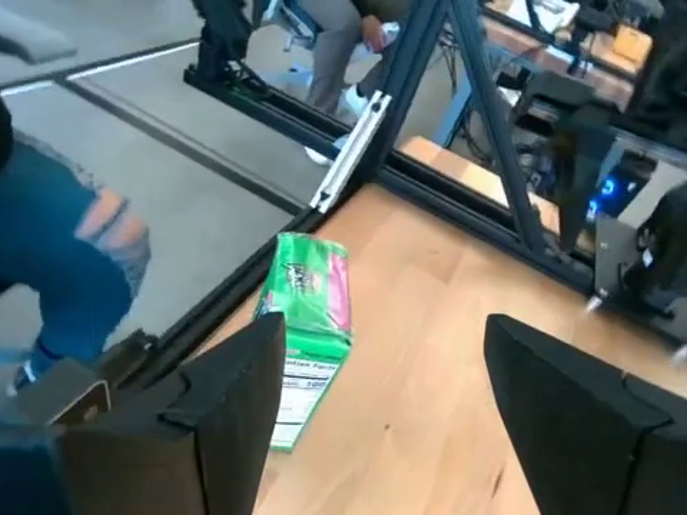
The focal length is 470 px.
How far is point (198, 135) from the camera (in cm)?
202.1
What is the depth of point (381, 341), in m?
0.399
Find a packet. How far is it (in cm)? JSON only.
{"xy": [308, 336], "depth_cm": 22.6}
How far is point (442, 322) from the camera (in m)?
0.440
